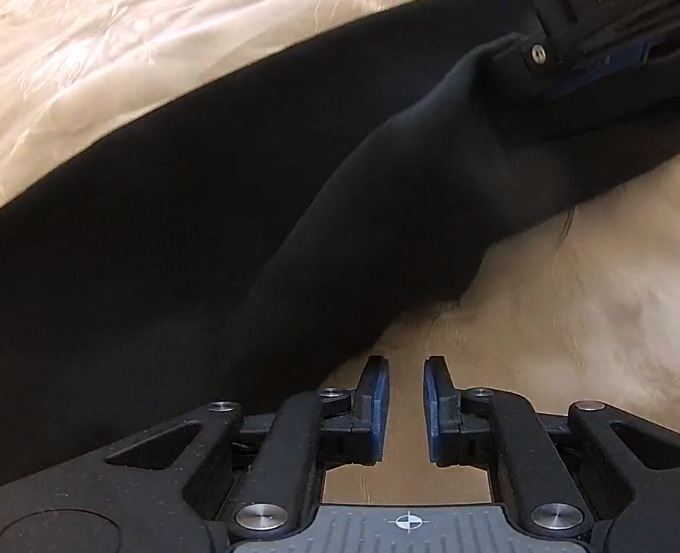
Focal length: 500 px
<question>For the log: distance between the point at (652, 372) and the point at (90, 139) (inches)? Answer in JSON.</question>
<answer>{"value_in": 11.5}</answer>
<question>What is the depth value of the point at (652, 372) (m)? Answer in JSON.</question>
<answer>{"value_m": 0.178}</answer>
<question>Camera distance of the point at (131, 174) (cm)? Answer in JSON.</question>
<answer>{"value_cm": 21.1}</answer>
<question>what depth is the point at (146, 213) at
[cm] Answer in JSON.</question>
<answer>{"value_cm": 20.6}</answer>
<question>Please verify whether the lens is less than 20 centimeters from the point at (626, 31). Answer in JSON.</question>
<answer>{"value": true}</answer>
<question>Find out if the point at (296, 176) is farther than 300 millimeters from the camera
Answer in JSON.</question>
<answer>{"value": false}</answer>
